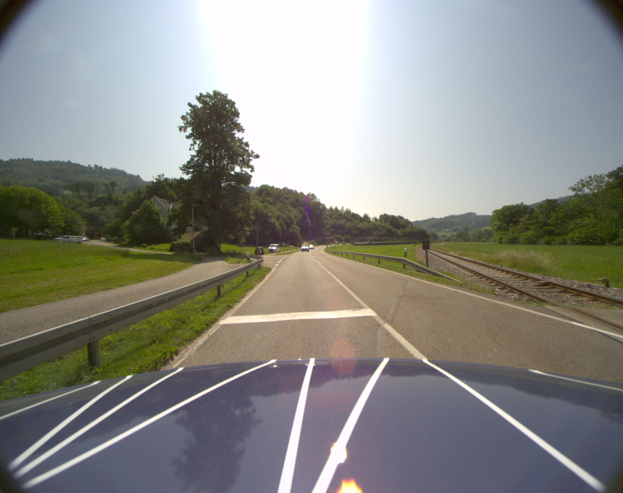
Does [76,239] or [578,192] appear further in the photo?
[76,239]

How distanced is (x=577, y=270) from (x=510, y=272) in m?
6.34

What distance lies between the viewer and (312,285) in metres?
9.10

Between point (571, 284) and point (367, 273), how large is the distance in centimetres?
838

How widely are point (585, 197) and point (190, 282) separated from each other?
77.7 m

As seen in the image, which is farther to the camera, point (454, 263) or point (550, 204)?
point (550, 204)

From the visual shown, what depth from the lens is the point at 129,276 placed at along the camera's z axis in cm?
1039

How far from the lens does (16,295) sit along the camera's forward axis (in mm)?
6361

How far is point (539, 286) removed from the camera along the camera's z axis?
7955 millimetres

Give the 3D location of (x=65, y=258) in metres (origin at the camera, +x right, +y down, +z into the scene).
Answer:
(-15.16, 0.60, 13.42)

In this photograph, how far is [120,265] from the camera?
1345cm

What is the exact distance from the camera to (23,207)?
46359mm

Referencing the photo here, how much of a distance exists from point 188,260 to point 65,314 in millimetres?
16453

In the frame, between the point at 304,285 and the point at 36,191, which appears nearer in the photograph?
the point at 304,285

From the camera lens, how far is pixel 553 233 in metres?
64.2

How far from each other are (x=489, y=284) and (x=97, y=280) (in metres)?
16.3

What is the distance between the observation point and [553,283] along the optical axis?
9.14 metres

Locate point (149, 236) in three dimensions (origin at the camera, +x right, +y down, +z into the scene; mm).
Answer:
(-42782, -3272, 57481)

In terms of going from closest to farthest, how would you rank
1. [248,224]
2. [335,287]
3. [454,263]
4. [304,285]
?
1. [335,287]
2. [304,285]
3. [454,263]
4. [248,224]

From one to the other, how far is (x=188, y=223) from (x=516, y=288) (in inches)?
1526

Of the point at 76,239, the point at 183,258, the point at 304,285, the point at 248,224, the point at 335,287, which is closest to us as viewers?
the point at 335,287

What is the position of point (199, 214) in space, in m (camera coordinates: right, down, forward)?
(-18.78, -5.70, 36.24)

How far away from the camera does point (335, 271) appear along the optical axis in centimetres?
1365
